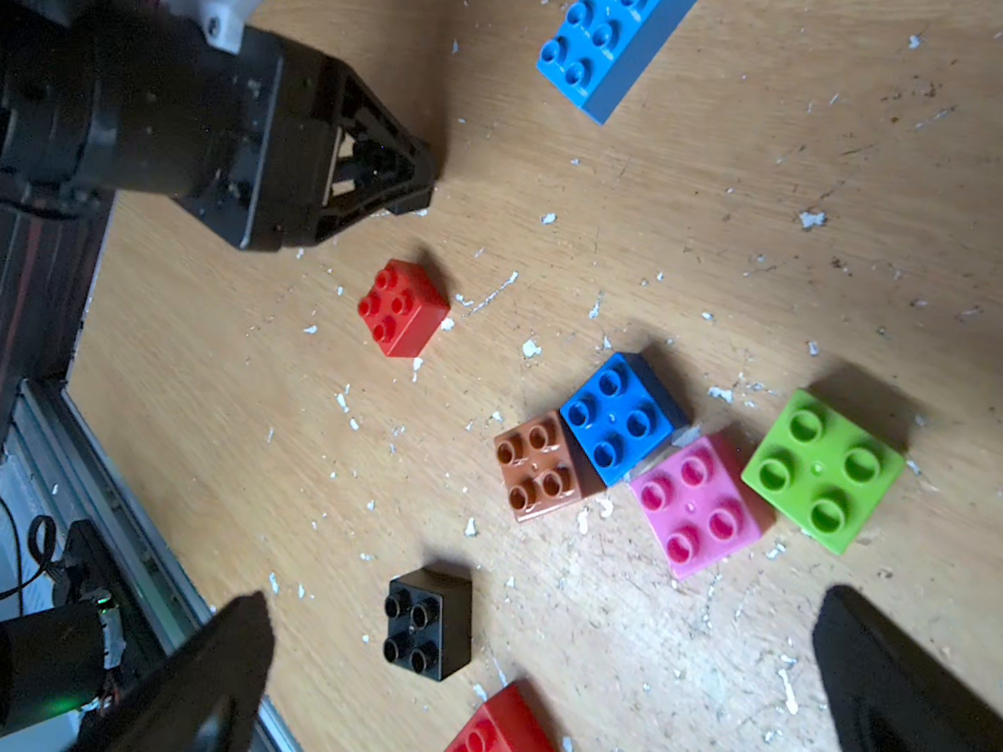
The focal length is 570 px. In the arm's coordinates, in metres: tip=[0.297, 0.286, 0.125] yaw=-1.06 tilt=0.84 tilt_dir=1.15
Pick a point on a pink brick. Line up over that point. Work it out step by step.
Pink brick: at (691, 498)
Going straight down, the gripper lands at: (707, 524)
Gap right in the image ≈ -0.005 m
Gap up in the image ≈ 0.006 m
Image right, in the arm's axes = (cos(yaw), sin(yaw)) = (cos(-1.06), sin(-1.06)) = (0.489, -0.872)
Image up, in the arm's axes = (-sin(yaw), cos(yaw)) = (0.872, 0.489)
Move = gap right × image right + gap up × image up = -0.005 × (0.489, -0.872) + 0.006 × (0.872, 0.489) = (0.003, 0.007) m
Target = tip + move = (0.297, 0.286) + (0.003, 0.007) = (0.300, 0.293) m
Distance to move = √(0.003² + 0.007²) = 0.008 m
Lined up before moving (within 0.02 m)? 0.008 < 0.02, so yes
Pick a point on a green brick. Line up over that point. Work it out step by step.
Green brick: at (821, 469)
Going straight down, the gripper lands at: (707, 524)
Gap right in the image ≈ 0.033 m
Gap up in the image ≈ 0.017 m
Image right, in the arm's axes = (cos(yaw), sin(yaw)) = (cos(-1.06), sin(-1.06)) = (0.489, -0.872)
Image up, in the arm's axes = (-sin(yaw), cos(yaw)) = (0.872, 0.489)
Move = gap right × image right + gap up × image up = 0.033 × (0.489, -0.872) + 0.017 × (0.872, 0.489) = (0.031, -0.020) m
Target = tip + move = (0.297, 0.286) + (0.031, -0.020) = (0.328, 0.266) m
Distance to move = √(0.031² + (-0.020)²) = 0.037 m
Lined up before moving (within 0.02 m)? 0.037 ≥ 0.02, so no
